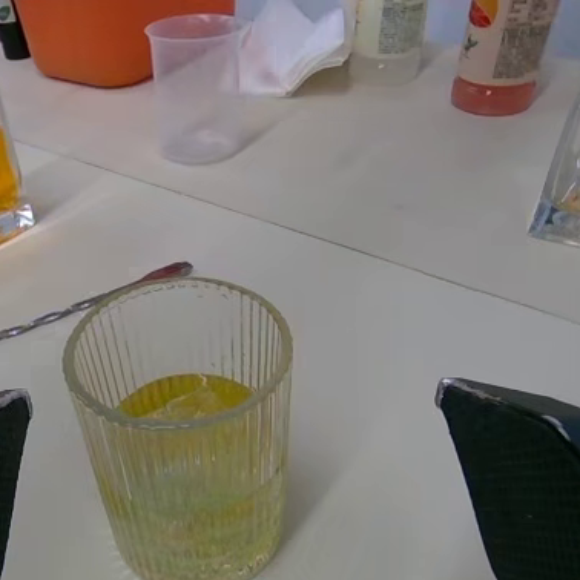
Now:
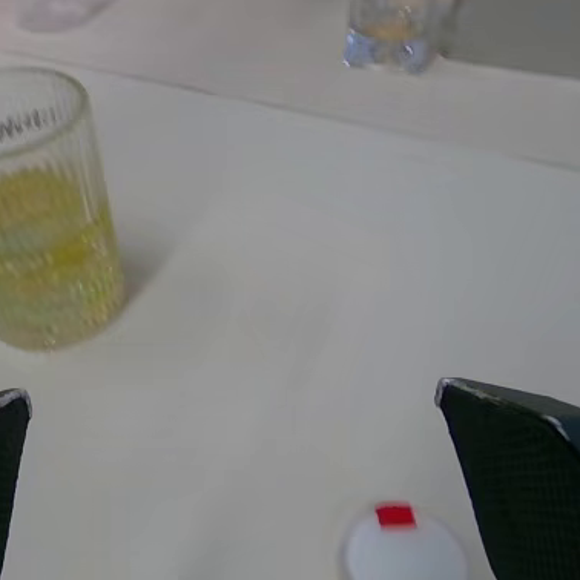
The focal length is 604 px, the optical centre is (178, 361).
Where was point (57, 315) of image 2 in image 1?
[211, 565]
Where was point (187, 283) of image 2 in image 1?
[360, 517]
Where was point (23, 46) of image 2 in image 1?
[167, 179]
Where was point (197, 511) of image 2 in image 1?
out of view
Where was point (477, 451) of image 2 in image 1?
on the gripper
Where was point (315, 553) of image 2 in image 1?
out of view
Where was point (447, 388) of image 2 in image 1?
on the gripper
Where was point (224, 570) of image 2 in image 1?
out of view
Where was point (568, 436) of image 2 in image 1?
on the gripper
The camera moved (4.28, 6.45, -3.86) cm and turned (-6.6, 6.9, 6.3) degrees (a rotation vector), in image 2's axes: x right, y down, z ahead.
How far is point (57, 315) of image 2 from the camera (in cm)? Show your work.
Match in image 1: (211, 565)
Lens distortion: small
Without the rotation = (211, 565) rotated by (6.6, -6.9, -6.3) degrees = (156, 489)
Disparity in y = 489 − 315 = 174 px
Pixels from centre = 489 − 361 = 128 px
Depth = (focal length × move down − pixels from centre × move ahead) / disparity = (604 × 6.45 − 128 × (-3.86)) / 174 = (3895.8 − (-494.08)) / 174 = 4389.88 / 174 = 25.2 cm
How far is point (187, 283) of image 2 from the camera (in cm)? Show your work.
Match in image 1: (360, 517)
Lens distortion: small
Without the rotation = (360, 517) rotated by (6.6, -6.9, -6.3) degrees = (292, 425)
Disparity in y = 425 − 283 = 142 px
Pixels from centre = 425 − 361 = 64 px
Depth = (focal length × move down − pixels from centre × move ahead) / disparity = (604 × 6.45 − 64 × (-3.86)) / 142 = (3895.8 − (-247.04)) / 142 = 4142.84 / 142 = 29.2 cm
